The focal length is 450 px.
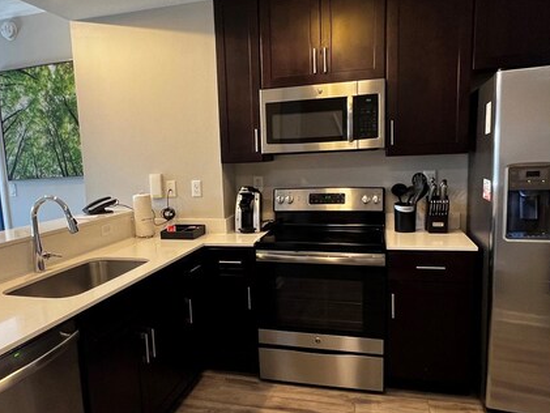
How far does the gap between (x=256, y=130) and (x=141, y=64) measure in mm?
934

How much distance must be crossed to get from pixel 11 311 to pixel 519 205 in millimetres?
2232

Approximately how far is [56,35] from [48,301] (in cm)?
313

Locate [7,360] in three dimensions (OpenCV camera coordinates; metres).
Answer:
(-0.78, 0.45, 1.24)

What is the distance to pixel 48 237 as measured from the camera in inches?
87.3

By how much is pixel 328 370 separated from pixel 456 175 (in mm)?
1456

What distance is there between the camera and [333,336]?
2606 millimetres

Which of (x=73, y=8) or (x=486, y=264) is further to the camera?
(x=73, y=8)

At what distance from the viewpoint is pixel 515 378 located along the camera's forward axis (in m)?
2.31

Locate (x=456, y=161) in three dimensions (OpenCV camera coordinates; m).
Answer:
(1.13, -0.28, 2.97)

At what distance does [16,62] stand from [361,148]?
3.28 m

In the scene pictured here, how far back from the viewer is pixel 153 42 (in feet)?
9.91

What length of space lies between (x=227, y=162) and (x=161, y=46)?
2.94ft

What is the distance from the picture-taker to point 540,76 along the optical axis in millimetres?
2157

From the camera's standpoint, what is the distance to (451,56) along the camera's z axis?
2.62m

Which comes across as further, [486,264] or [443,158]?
[443,158]

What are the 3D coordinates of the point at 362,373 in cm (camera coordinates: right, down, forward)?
(49, 95, 260)

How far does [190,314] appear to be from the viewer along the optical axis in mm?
2568

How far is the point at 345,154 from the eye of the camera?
123 inches

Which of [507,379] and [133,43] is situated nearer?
[507,379]

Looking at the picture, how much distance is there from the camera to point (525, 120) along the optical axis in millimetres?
2184
